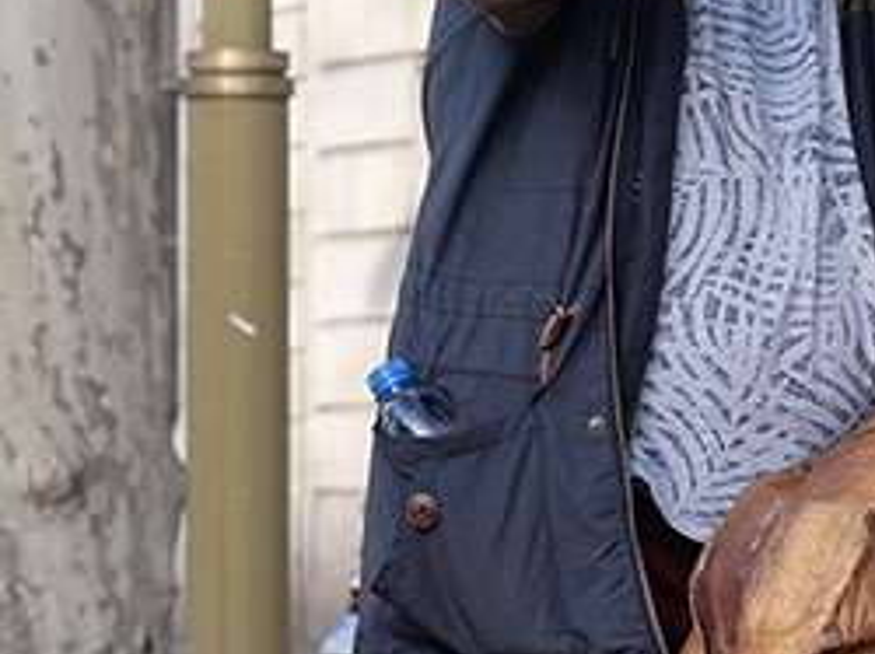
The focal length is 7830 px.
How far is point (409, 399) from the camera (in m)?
6.654
